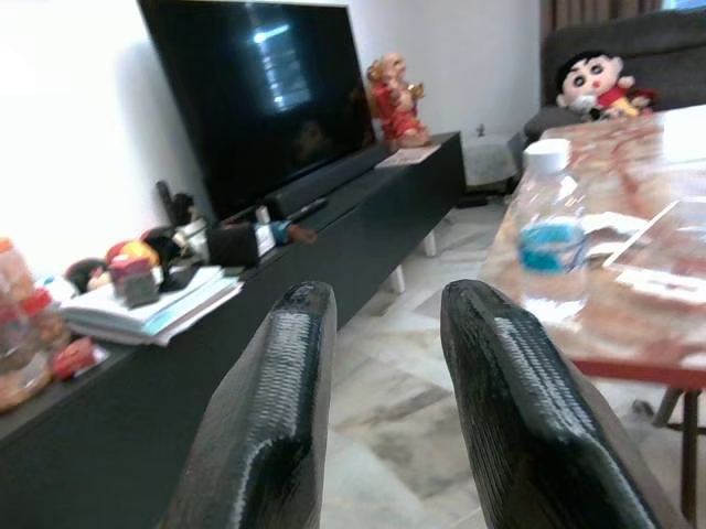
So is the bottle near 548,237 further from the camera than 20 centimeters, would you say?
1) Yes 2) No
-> 1
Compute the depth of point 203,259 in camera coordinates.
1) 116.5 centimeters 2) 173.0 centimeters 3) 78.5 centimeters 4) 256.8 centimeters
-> 1
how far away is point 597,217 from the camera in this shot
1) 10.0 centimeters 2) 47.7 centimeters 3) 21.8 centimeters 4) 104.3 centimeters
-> 2
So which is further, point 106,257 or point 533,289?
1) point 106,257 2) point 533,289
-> 1
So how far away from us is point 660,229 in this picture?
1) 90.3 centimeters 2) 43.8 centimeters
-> 2
